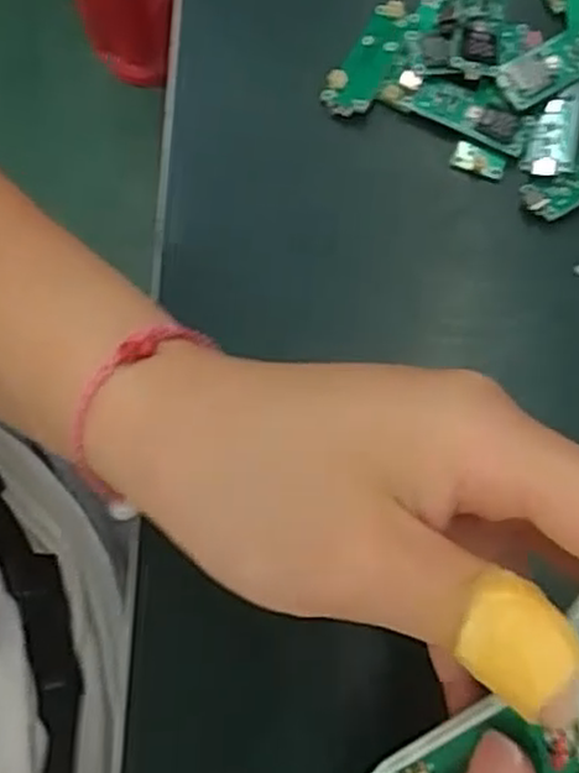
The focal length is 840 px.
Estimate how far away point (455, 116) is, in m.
0.308
